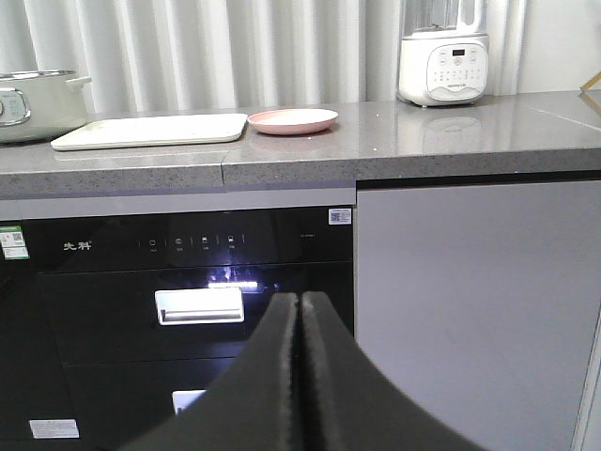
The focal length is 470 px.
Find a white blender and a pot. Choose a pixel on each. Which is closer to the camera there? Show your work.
White blender: at (443, 60), depth ≈ 110.7 cm
Pot: at (42, 105), depth ≈ 98.7 cm
Comparison: 98.7 < 110.7
Closer: pot
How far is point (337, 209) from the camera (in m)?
0.805
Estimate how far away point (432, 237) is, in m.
0.819
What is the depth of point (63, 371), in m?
0.926
